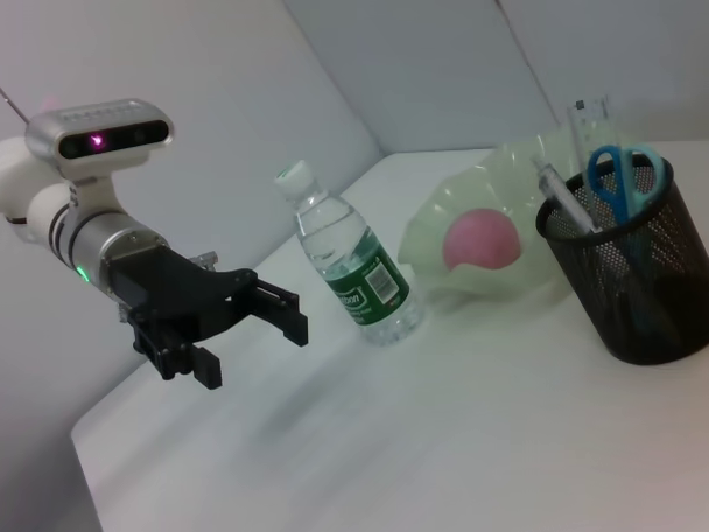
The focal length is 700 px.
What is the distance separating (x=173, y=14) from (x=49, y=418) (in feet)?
1.80

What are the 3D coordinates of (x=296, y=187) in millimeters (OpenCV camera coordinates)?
(-47, -64, 575)

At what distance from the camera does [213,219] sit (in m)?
0.99

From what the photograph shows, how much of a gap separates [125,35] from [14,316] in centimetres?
38.0

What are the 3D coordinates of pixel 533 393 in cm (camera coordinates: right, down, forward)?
(12.1, 8.6, 47.5)

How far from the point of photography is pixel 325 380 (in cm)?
64.5

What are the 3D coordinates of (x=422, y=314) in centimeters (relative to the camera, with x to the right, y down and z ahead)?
(6.2, 4.4, 63.5)

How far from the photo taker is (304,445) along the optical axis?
58.0 centimetres

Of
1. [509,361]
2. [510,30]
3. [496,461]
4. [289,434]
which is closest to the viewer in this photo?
[496,461]

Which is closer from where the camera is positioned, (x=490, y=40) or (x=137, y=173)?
(x=490, y=40)

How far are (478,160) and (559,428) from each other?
485 millimetres

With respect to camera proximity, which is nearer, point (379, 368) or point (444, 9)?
point (379, 368)

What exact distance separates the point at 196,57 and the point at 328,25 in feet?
0.60

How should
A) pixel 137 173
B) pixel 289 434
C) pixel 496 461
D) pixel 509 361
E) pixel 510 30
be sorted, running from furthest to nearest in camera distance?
pixel 137 173 → pixel 510 30 → pixel 289 434 → pixel 509 361 → pixel 496 461

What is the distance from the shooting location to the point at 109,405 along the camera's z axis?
899 mm

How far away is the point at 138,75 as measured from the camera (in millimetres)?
927

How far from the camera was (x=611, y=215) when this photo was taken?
0.44 m

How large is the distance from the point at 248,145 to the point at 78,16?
0.860 feet

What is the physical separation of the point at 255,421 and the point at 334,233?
199 mm

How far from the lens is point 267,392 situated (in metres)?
0.69

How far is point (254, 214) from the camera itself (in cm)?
102.0

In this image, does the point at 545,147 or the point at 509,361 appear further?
the point at 545,147

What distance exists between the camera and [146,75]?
0.93 metres
